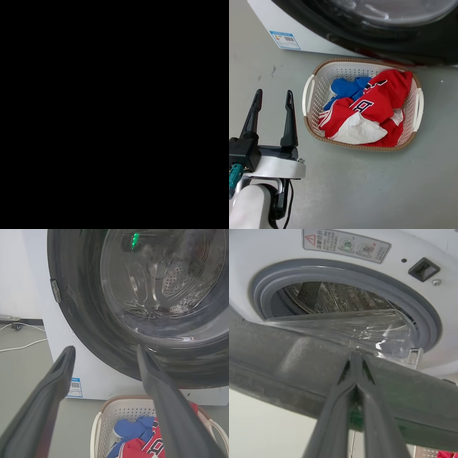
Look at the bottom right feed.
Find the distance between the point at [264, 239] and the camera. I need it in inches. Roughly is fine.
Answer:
Close to 8 inches.
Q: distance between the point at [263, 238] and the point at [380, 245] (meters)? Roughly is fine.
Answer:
It's about 0.12 meters.
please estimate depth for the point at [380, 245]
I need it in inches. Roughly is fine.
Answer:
That's 7 inches.
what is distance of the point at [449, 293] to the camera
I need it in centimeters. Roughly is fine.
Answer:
I'd estimate 20 centimeters.
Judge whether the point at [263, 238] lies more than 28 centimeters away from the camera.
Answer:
Nope.
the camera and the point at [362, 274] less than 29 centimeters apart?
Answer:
Yep.
